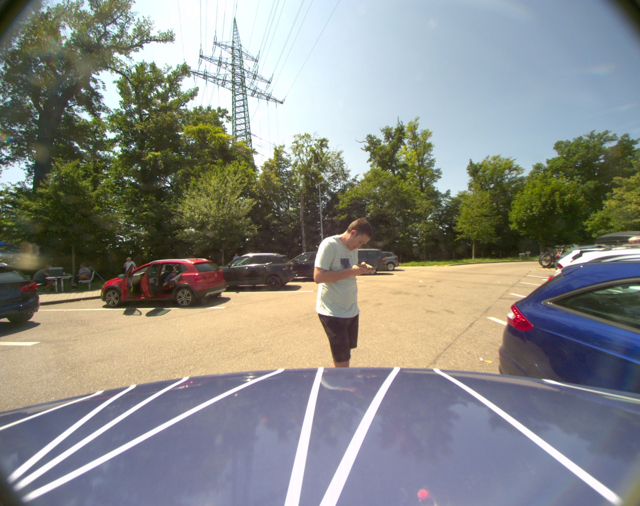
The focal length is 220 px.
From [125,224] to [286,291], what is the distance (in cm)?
2029

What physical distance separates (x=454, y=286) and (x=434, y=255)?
1068 inches

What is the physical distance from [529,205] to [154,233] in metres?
38.8

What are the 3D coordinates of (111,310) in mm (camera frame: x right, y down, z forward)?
(-6635, 1751, 7100)

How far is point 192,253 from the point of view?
2104 cm

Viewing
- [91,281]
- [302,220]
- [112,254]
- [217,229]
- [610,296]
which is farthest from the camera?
[302,220]

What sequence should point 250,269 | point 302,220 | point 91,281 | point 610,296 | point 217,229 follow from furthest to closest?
point 302,220 → point 217,229 → point 91,281 → point 250,269 → point 610,296

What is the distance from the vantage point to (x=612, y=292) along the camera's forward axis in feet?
4.57

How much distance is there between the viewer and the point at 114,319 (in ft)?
20.7

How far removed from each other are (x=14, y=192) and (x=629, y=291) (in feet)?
105

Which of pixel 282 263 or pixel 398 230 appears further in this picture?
pixel 398 230

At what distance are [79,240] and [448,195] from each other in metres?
45.0

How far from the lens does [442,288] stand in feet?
31.2

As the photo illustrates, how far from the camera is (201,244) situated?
17.3 metres

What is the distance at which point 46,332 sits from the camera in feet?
17.4

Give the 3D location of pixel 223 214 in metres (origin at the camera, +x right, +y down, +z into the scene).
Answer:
(-6.69, -2.83, 15.44)

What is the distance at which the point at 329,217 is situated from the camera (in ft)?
91.1

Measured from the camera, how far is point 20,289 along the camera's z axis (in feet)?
17.4

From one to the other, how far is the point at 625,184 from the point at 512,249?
27.1 metres

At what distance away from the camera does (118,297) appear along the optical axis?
6.28 meters

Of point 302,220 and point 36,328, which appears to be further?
point 302,220

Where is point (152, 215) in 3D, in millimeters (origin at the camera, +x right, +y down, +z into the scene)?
(-16462, -3901, 21946)

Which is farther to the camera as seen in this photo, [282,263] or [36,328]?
[282,263]
